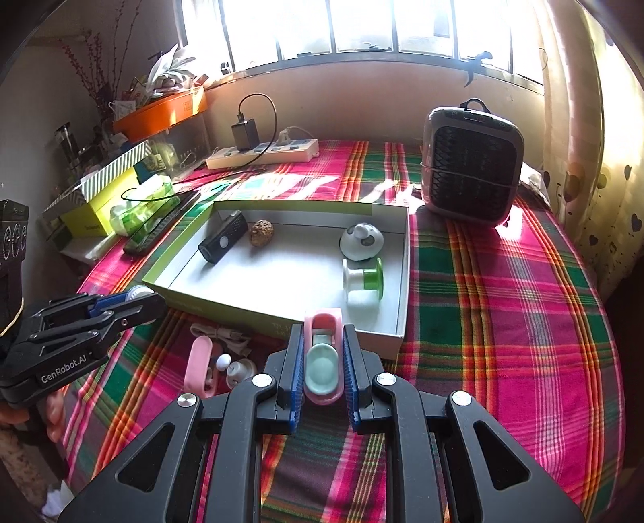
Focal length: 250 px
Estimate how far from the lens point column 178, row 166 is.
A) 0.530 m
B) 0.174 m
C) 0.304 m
A
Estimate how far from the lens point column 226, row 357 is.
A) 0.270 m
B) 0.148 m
B
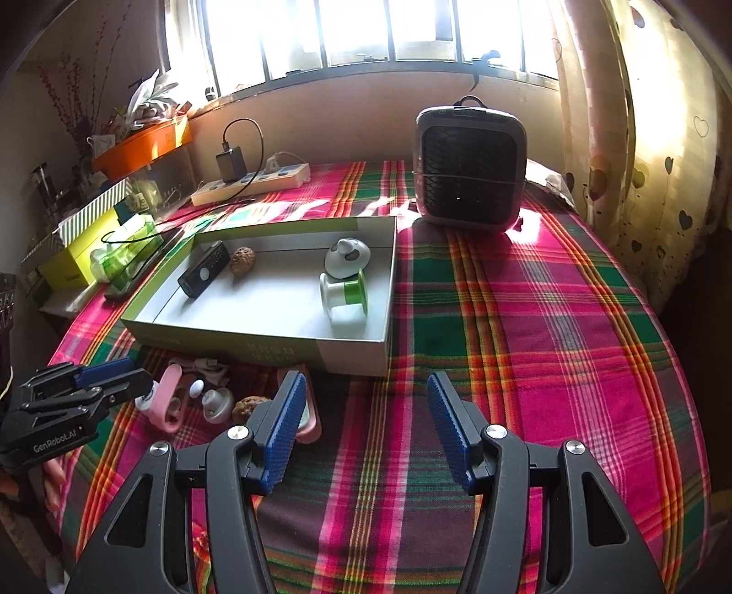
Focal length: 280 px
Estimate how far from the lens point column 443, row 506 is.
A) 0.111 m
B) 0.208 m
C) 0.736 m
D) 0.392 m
A
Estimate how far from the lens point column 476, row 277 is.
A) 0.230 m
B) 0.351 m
A
